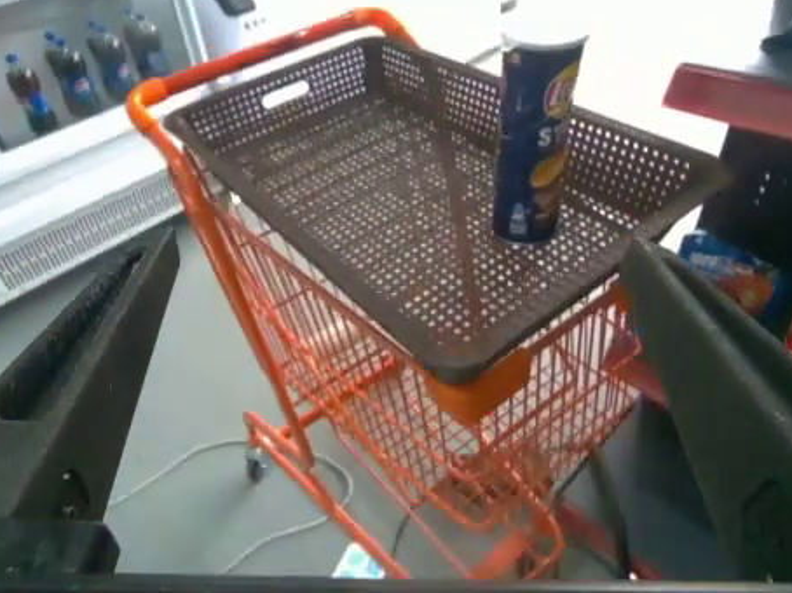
How wide is the can where the fingers would close on it? A rough figure will do.
6 centimeters

What's the camera depth reading for the can? A rough figure will do.
48 centimeters

